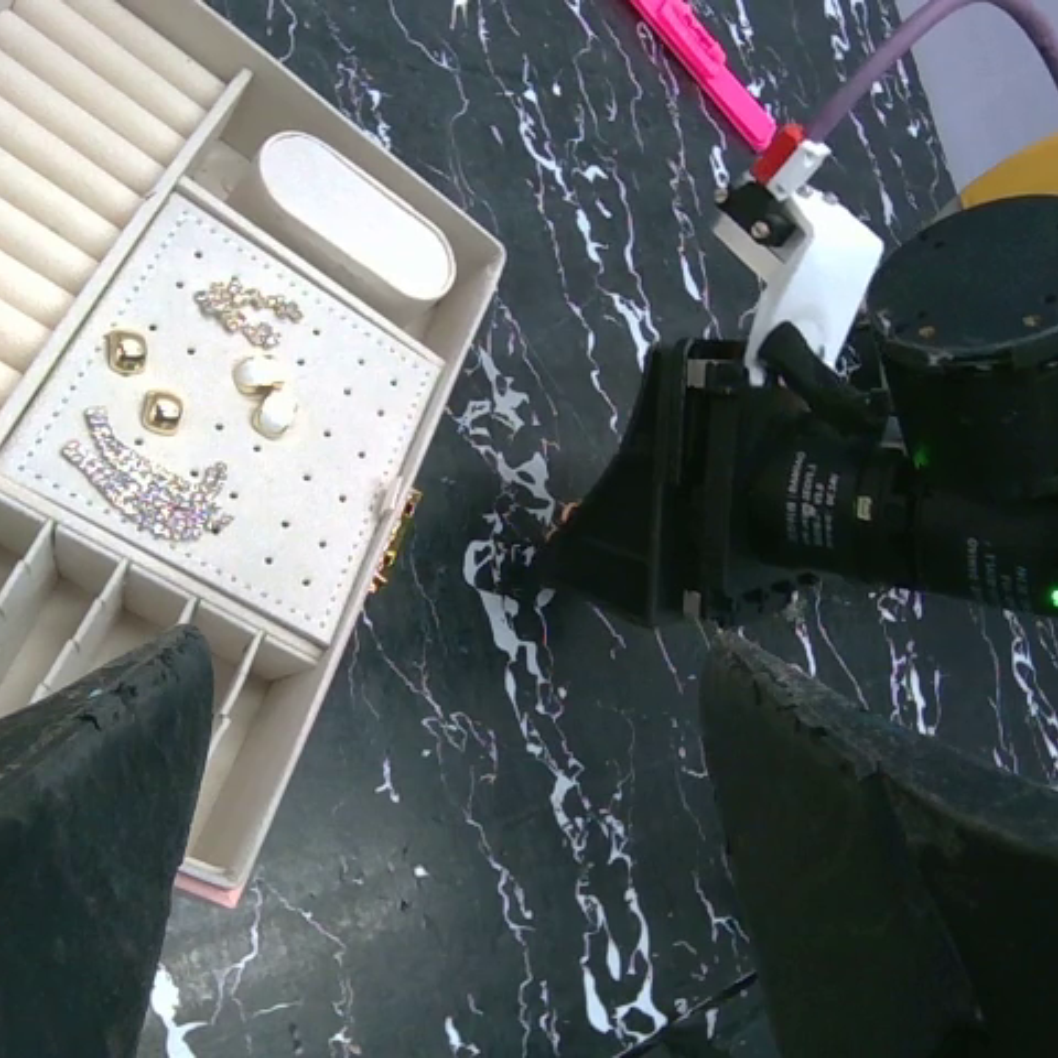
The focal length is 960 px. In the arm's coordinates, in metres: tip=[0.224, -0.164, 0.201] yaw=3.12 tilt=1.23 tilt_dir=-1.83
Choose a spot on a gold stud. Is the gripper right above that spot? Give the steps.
Gold stud: pixel (164, 408)
Going straight down, the gripper lands at: (205, 713)
Error right in the image ≈ -0.017 m
Error up in the image ≈ 0.080 m
Image right, in the arm's axes = (cos(yaw), sin(yaw)) = (cos(3.12), sin(3.12)) = (-1.000, 0.022)
Image up, in the arm's axes = (-sin(yaw), cos(yaw)) = (-0.022, -1.000)
Move = error right × image right + error up × image up = -0.017 × (-1.000, 0.022) + 0.080 × (-0.022, -1.000) = (0.015, -0.080) m
Target = tip + move = (0.224, -0.164) + (0.015, -0.080) = (0.239, -0.244) m
Length of the move = √(0.015² + (-0.080)²) = 0.081 m
Lined up (within 0.02 m)? 0.081 ≥ 0.02, so no
